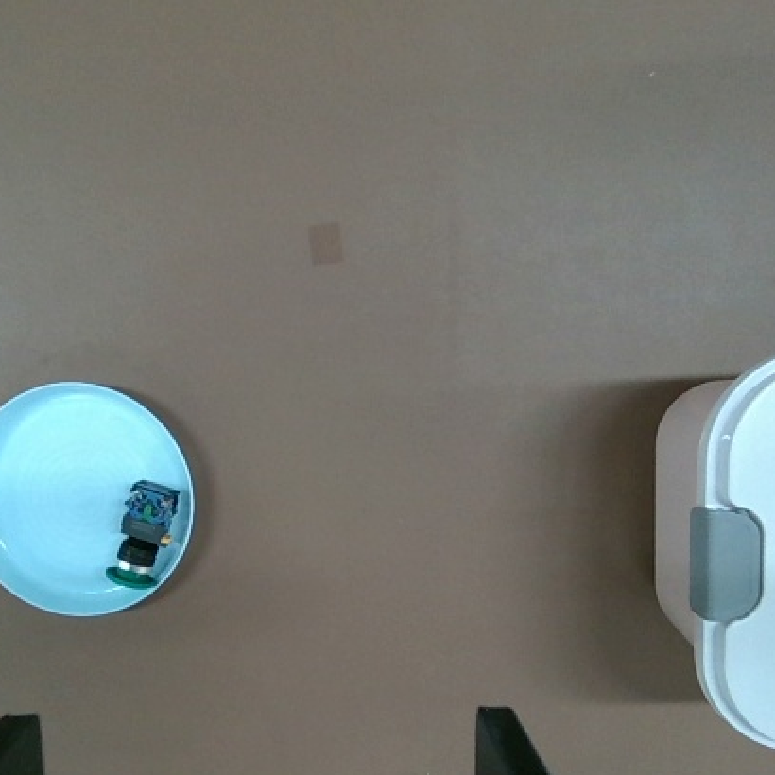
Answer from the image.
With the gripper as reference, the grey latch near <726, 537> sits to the right.
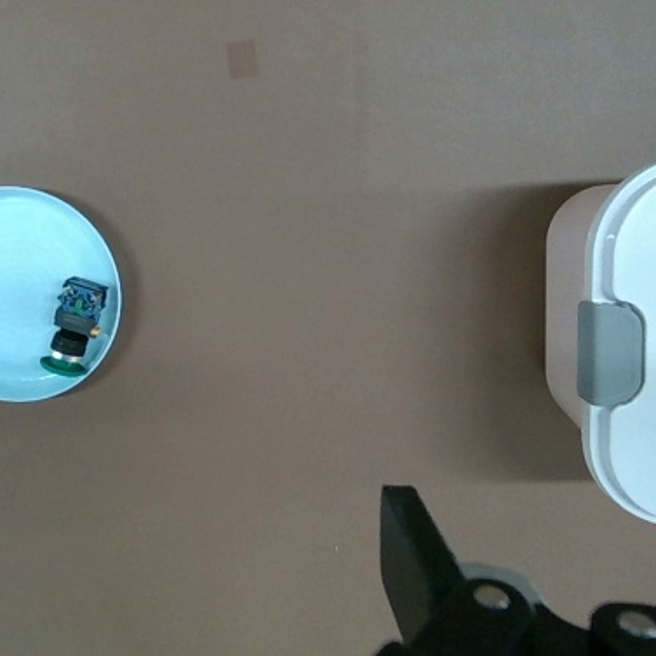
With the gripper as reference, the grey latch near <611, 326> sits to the right.
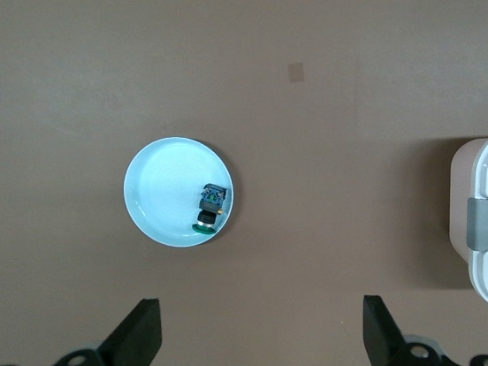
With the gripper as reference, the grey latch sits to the right.
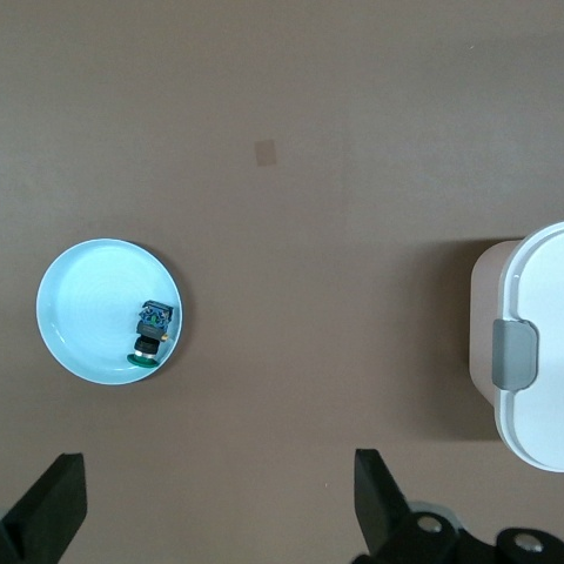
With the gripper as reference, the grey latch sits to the right.
